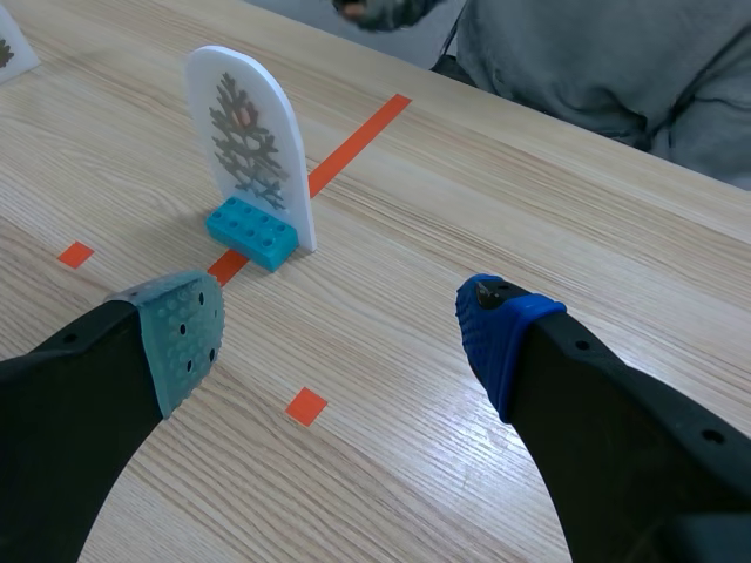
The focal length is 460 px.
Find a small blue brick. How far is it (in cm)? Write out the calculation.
Location: (247, 229)
Edge pixels: (214, 213), (290, 253)
Size in the image = √((290 − 214)² + (253 − 213)²) = 86 px
Physical size ≈ 6.7 cm
Depth = focal length × physical size ÷ size in the image = 460 × 6.7 ÷ 86 = 35.8 cm
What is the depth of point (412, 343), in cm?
32.5
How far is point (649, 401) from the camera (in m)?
0.071
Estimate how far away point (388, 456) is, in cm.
27.8
